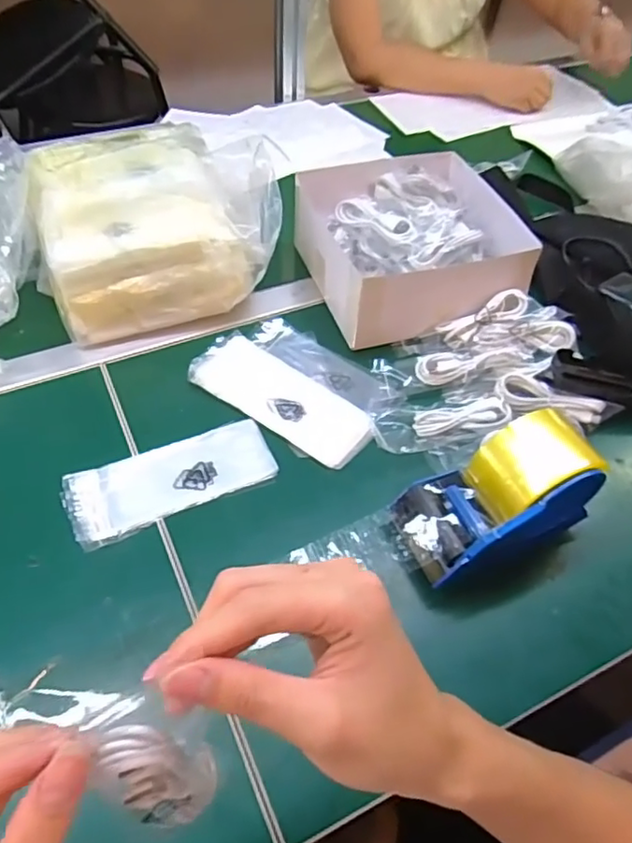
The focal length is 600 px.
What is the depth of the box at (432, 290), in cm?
67.3
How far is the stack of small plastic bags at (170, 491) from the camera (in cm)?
51.8
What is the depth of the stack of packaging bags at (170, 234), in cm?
65.5
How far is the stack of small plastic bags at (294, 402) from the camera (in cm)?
59.0
